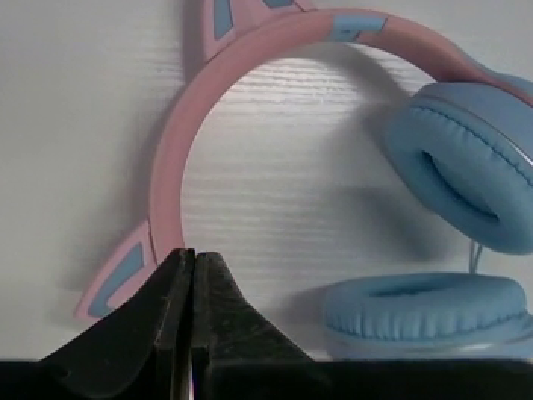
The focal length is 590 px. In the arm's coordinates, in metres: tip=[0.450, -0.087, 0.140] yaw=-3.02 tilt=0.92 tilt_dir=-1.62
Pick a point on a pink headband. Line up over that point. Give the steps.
Pink headband: pixel (258, 17)
Spot straight below the gripper: (152, 239)
Offset right in the image ≈ 0.044 m
Offset up in the image ≈ 0.092 m
Image right, in the arm's axes = (cos(yaw), sin(yaw)) = (cos(-3.02), sin(-3.02)) = (-0.993, -0.121)
Image up, in the arm's axes = (-sin(yaw), cos(yaw)) = (0.121, -0.993)
Move = offset right · image right + offset up · image up = 0.044 · (-0.993, -0.121) + 0.092 · (0.121, -0.993) = (-0.033, -0.097) m
Goal = tip + move = (0.450, -0.087) + (-0.033, -0.097) = (0.417, -0.184) m
Distance to move = √((-0.033)² + (-0.097)²) = 0.102 m
Lined up to begin with (within 0.02 m)? 0.102 ≥ 0.02, so no
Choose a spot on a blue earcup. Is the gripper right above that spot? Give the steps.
Blue earcup: pixel (409, 315)
Spot straight below the gripper: (152, 239)
Offset right in the image ≈ 0.094 m
Offset up in the image ≈ -0.030 m
Image right, in the arm's axes = (cos(yaw), sin(yaw)) = (cos(-3.02), sin(-3.02)) = (-0.993, -0.121)
Image up, in the arm's axes = (-sin(yaw), cos(yaw)) = (0.121, -0.993)
Move = offset right · image right + offset up · image up = 0.094 · (-0.993, -0.121) + (-0.030) · (0.121, -0.993) = (-0.097, 0.018) m
Goal = tip + move = (0.450, -0.087) + (-0.097, 0.018) = (0.353, -0.069) m
Distance to move = √((-0.097)² + 0.018²) = 0.099 m
Lined up (within 0.02 m)? 0.099 ≥ 0.02, so no
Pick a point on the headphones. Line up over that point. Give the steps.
Headphones: pixel (489, 150)
Spot straight below the gripper: (152, 239)
Offset right in the image ≈ 0.125 m
Offset up in the image ≈ 0.033 m
Image right, in the arm's axes = (cos(yaw), sin(yaw)) = (cos(-3.02), sin(-3.02)) = (-0.993, -0.121)
Image up, in the arm's axes = (-sin(yaw), cos(yaw)) = (0.121, -0.993)
Move = offset right · image right + offset up · image up = 0.125 · (-0.993, -0.121) + 0.033 · (0.121, -0.993) = (-0.120, -0.048) m
Goal = tip + move = (0.450, -0.087) + (-0.120, -0.048) = (0.330, -0.135) m
Distance to move = √((-0.120)² + (-0.048)²) = 0.129 m
Lined up to begin with (within 0.02 m)? 0.129 ≥ 0.02, so no
